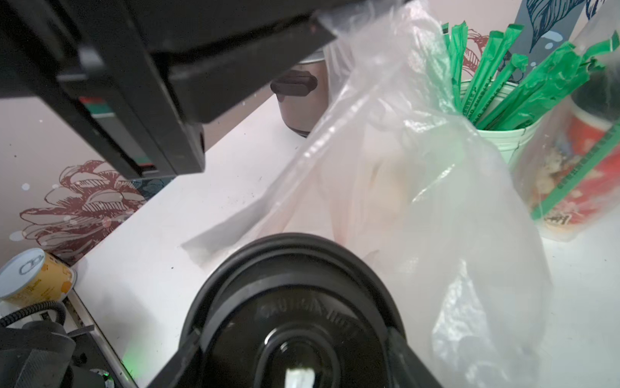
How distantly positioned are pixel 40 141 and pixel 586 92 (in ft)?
2.375

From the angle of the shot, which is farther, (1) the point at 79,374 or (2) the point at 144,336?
(2) the point at 144,336

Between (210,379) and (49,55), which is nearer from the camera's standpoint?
(49,55)

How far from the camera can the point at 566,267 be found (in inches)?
12.81

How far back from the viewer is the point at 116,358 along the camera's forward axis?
0.324m

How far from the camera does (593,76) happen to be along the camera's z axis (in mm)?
244

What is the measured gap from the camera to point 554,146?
0.294m

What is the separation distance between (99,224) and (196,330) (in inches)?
23.18

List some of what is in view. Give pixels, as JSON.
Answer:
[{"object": "plastic carrier bag", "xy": [424, 206]}, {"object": "black-lidded cup", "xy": [287, 282]}]

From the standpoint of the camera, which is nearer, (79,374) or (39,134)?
(79,374)

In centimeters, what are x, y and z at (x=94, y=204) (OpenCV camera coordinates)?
(-44.1, 2.0, 49.8)

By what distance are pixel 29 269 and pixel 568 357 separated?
2.245 ft

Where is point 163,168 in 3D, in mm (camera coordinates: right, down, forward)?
(-45, -7, 76)

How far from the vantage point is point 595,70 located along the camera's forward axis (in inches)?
9.43

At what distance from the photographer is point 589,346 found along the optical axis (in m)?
0.274

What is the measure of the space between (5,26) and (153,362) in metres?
0.387

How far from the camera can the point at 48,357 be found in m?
0.217

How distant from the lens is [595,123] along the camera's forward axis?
0.251 m
